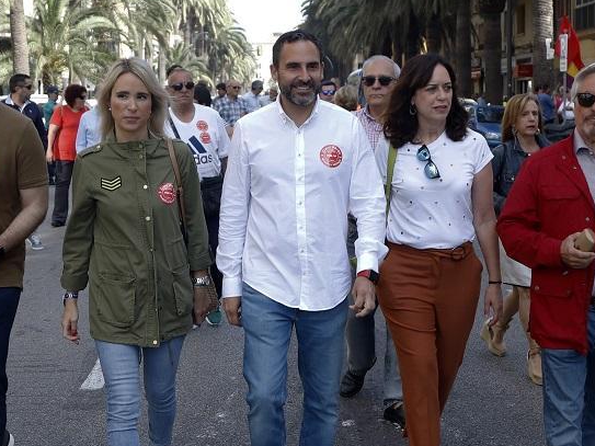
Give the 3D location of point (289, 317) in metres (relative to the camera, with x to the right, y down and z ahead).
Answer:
(-0.03, 0.35, 4.46)

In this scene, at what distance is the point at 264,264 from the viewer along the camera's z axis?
4425mm

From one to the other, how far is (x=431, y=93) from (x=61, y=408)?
9.91ft

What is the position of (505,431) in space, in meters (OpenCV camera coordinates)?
(1.06, 1.06, 6.09)

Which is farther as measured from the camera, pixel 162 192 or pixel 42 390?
pixel 42 390

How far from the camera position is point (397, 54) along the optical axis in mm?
53202

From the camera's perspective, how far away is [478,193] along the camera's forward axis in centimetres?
487

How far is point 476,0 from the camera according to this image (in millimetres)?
35621

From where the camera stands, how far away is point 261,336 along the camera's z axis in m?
4.43

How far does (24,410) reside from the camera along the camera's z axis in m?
6.54

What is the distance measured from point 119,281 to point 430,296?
1204mm

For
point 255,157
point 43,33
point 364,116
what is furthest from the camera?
point 43,33

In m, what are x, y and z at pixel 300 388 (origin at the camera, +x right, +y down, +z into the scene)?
(0.02, 0.98, 7.10)

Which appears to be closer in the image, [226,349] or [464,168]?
[464,168]

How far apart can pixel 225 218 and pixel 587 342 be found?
142cm

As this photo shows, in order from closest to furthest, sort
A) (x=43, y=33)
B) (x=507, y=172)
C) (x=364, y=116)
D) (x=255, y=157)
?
(x=255, y=157), (x=364, y=116), (x=507, y=172), (x=43, y=33)

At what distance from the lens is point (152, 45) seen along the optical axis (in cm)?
6250

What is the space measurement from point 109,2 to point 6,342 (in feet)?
140

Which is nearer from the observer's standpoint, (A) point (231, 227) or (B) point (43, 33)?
(A) point (231, 227)

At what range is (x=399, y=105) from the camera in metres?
4.86

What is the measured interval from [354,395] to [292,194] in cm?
268

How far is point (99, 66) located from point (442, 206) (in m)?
44.2

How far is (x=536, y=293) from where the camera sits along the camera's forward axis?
14.6 ft
